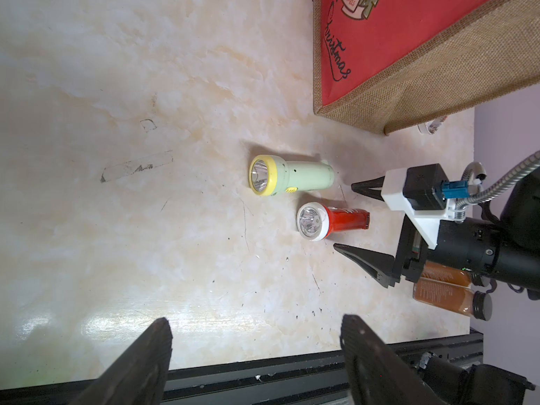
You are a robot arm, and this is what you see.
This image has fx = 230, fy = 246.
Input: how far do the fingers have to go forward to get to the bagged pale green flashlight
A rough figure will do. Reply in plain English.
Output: Close to 18 cm.
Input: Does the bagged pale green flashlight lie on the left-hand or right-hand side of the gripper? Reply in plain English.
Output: I'd say right.
